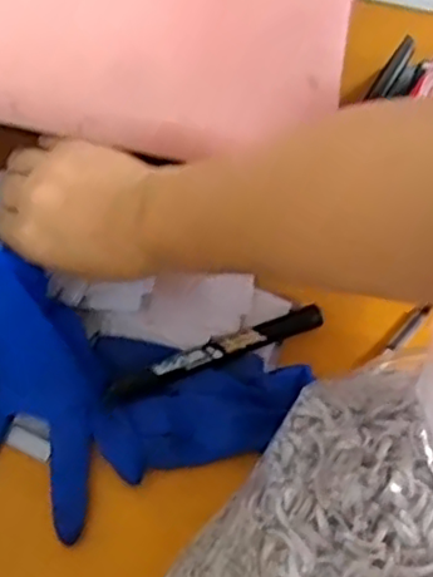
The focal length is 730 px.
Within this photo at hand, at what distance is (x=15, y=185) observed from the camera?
1.379 ft

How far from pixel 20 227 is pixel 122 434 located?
135 millimetres

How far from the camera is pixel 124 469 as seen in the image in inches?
17.06

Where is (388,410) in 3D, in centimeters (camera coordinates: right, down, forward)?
(8.6, 6.2, 36.2)

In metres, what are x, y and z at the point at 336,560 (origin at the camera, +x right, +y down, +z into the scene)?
(0.052, 0.118, 0.307)

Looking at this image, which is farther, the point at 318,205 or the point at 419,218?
the point at 318,205

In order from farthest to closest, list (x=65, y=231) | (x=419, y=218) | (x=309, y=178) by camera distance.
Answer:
(x=65, y=231) → (x=309, y=178) → (x=419, y=218)

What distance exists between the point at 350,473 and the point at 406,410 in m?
0.053

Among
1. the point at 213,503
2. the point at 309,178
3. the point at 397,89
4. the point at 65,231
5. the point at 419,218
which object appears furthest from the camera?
the point at 397,89

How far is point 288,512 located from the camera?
31.8cm

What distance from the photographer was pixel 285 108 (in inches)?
16.71

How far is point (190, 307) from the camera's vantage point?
18.82 inches

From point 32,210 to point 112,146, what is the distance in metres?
0.060

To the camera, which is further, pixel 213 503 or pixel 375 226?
pixel 213 503

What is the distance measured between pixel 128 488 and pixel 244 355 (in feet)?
0.357

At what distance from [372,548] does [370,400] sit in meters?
0.082

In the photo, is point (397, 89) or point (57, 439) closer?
point (57, 439)

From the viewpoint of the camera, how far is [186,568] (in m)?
0.393

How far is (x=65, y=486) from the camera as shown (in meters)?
0.428

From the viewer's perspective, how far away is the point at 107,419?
1.427ft

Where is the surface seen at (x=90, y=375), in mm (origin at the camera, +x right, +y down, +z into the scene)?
(-75, 53, 436)

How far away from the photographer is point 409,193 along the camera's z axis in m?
0.257

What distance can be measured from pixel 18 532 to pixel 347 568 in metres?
0.217
